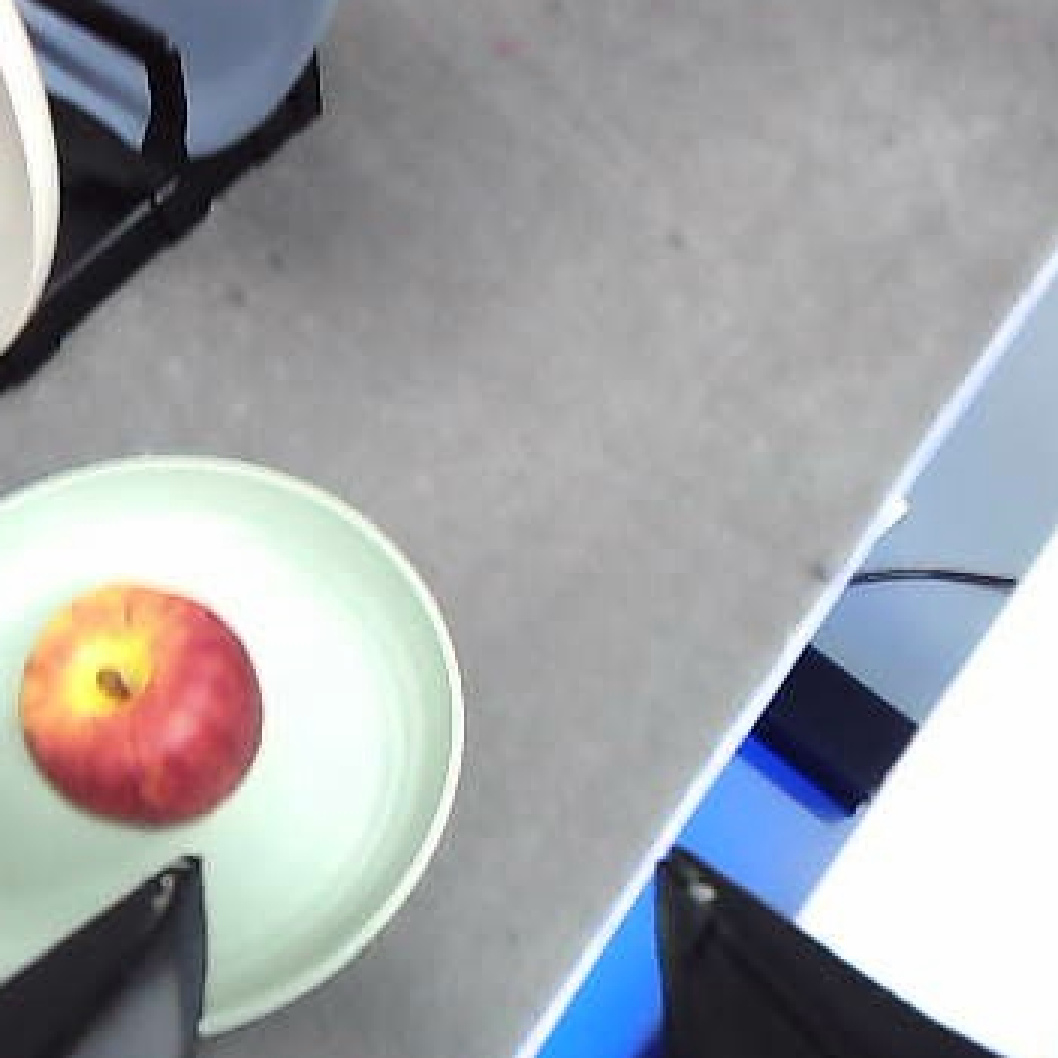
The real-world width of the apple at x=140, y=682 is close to 7 cm.
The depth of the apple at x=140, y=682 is 39 cm.
